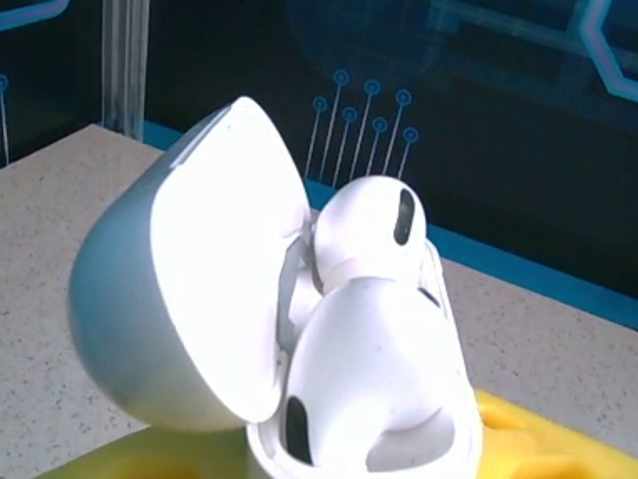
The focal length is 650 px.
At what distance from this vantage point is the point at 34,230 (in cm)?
61.1

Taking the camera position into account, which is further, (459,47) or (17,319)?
(459,47)

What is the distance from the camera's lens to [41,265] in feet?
1.877

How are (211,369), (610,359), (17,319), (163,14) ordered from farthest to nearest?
(163,14) > (610,359) > (17,319) > (211,369)

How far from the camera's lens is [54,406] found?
460 millimetres

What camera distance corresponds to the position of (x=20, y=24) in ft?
2.113

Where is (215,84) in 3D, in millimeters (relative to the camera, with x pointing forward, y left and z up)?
(778, 124, 187)

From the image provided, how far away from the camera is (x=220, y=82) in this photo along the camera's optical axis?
774 mm

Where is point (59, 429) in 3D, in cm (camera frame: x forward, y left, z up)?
(44.6, 17.1, -12.5)

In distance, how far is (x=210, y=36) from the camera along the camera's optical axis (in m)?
0.748

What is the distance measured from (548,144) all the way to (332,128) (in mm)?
240

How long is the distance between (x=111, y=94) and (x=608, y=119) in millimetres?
574

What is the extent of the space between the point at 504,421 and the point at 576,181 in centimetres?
64.2

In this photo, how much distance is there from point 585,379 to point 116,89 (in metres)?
0.615

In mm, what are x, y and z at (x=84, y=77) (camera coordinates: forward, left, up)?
(760, 274, 190)

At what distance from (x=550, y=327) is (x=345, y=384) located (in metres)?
0.607

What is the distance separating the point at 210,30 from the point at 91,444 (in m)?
0.483

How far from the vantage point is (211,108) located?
0.796m

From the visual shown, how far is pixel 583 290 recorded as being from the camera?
0.701 m

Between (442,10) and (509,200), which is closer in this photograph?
(442,10)

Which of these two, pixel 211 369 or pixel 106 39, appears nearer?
pixel 211 369

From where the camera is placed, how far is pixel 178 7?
745 mm

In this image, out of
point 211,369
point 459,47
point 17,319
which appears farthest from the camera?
point 459,47
